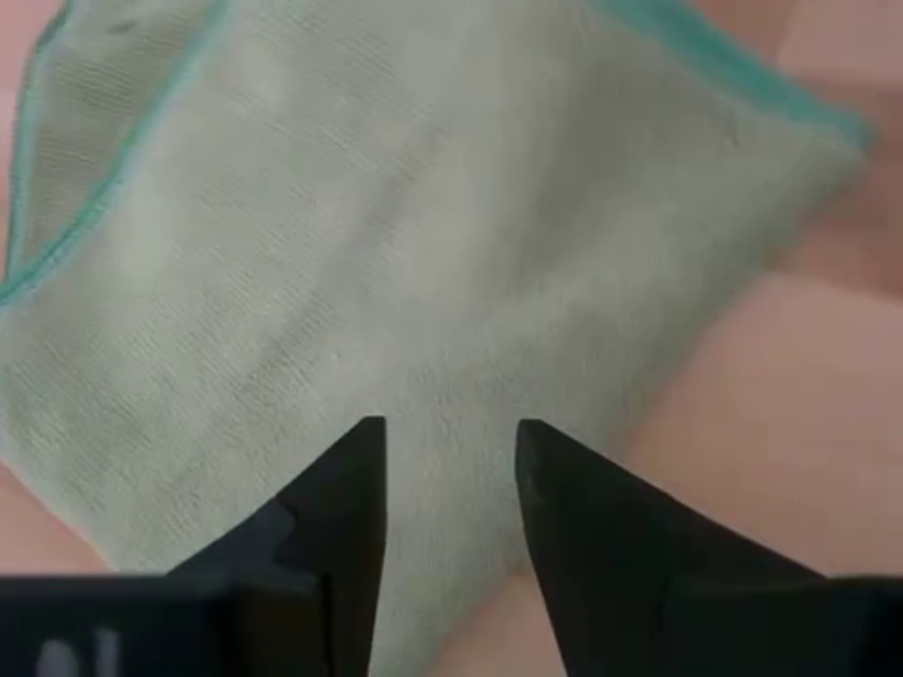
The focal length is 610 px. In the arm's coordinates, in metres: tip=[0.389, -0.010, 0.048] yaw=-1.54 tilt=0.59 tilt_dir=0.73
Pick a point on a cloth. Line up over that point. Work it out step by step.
Cloth: pixel (416, 213)
Spot straight below the gripper: (531, 422)
Error right in the image ≈ -0.031 m
Error up in the image ≈ 0.059 m
Image right, in the arm's axes = (cos(yaw), sin(yaw)) = (cos(-1.54), sin(-1.54)) = (0.031, -1.000)
Image up, in the arm's axes = (-sin(yaw), cos(yaw)) = (1.000, 0.031)
Move = error right × image right + error up × image up = -0.031 × (0.031, -1.000) + 0.059 × (1.000, 0.031) = (0.058, 0.033) m
Goal = tip + move = (0.389, -0.010) + (0.058, 0.033) = (0.447, 0.023) m
Length of the move = √(0.058² + 0.033²) = 0.067 m
Lined up before the move (within 0.02 m)? 0.067 ≥ 0.02, so no
